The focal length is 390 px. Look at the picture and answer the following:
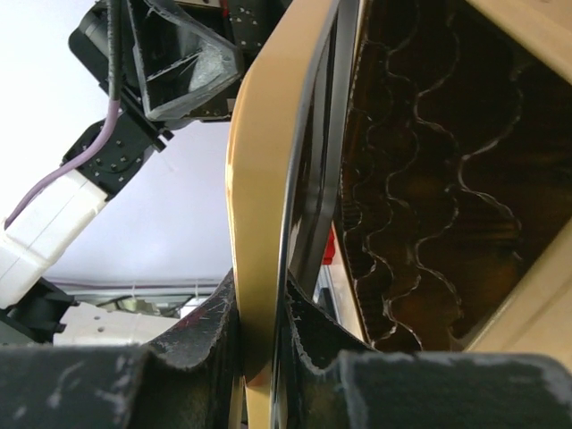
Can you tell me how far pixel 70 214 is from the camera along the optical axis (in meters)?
0.36

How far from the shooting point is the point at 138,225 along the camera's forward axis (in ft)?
2.40

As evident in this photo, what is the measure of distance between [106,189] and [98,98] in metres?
0.26

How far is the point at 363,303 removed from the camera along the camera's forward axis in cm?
23.8

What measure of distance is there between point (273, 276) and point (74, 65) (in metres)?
0.55

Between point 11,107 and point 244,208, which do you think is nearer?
point 244,208

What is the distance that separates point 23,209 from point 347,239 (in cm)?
30.8

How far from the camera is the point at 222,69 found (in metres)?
0.20

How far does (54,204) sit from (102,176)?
5.8 centimetres

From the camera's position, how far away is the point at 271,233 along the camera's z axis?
0.294 ft

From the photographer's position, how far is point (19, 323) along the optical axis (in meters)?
0.40

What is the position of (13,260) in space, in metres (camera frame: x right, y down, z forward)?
(-0.275, 0.046, 0.376)

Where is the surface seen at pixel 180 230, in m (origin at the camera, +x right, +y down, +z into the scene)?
(-0.206, 0.031, 0.749)

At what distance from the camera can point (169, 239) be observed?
76.5 cm

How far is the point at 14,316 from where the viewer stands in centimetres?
40.6

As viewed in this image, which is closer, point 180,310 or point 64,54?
point 64,54

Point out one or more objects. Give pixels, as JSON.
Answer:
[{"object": "brown wavy paper liner", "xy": [447, 197]}]

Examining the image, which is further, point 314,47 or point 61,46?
point 61,46
